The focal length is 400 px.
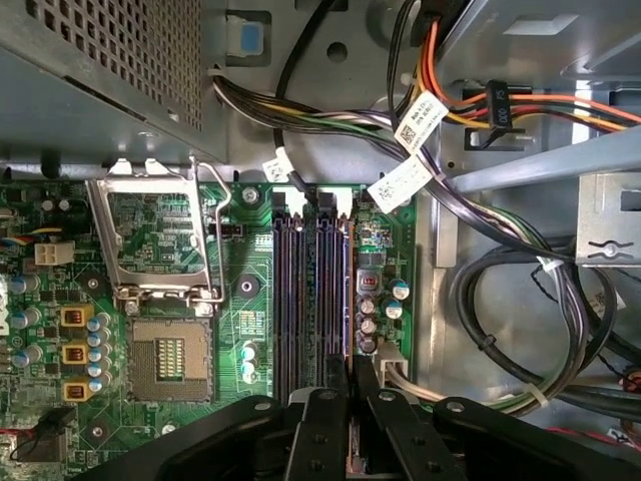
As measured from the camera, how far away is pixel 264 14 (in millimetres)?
192

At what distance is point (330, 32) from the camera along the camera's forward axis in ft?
0.631

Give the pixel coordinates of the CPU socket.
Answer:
(168, 355)

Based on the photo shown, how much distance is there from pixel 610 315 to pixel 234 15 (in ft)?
0.696

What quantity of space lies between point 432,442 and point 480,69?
147mm

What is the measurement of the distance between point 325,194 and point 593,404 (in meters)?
0.142

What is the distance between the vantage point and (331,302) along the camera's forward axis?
187mm

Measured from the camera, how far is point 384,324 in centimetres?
19.0

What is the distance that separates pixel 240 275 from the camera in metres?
0.191

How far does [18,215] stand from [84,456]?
12.4cm

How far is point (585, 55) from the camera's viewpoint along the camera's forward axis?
0.498ft

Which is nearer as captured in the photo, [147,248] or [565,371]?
[565,371]

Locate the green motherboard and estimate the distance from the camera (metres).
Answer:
[251, 302], 0.192 metres

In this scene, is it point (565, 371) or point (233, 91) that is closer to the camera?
point (565, 371)

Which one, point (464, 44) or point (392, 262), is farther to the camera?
point (392, 262)

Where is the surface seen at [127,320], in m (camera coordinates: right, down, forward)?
(-0.095, 0.037, 0.193)

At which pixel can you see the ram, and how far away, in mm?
(348, 291), 184 mm

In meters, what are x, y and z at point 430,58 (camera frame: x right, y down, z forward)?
(0.040, -0.069, 0.145)

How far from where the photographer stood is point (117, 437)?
19.8 cm

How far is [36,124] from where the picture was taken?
0.355 ft
